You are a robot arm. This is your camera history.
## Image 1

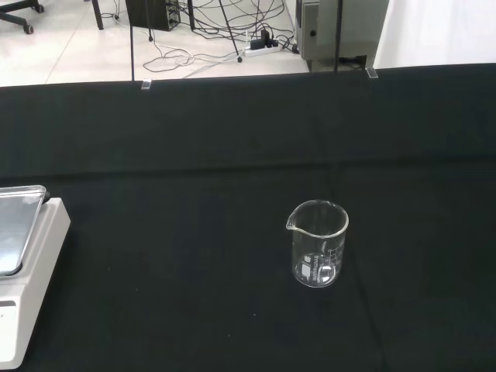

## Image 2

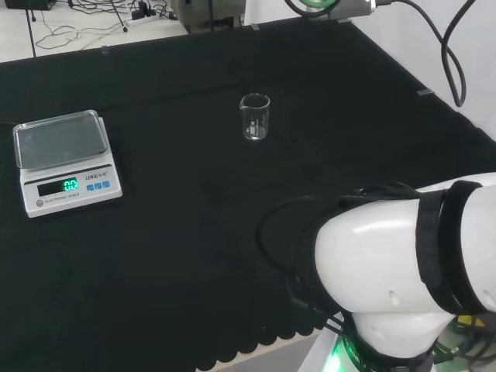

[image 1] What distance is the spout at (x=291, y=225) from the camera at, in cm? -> 59.7 centimeters or so.
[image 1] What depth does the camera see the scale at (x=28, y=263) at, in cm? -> It's about 58.5 centimeters away.
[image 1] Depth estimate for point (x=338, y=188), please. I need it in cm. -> Point (x=338, y=188) sits about 77.2 centimeters away.
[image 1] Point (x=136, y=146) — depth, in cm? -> Somewhere near 85.5 centimeters.
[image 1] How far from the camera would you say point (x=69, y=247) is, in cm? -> 67.3 centimeters.
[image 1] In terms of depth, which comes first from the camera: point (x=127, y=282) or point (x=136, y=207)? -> Point (x=127, y=282), by the look of it.
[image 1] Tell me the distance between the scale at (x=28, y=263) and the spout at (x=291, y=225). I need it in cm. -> Somewhere around 32.7 centimeters.
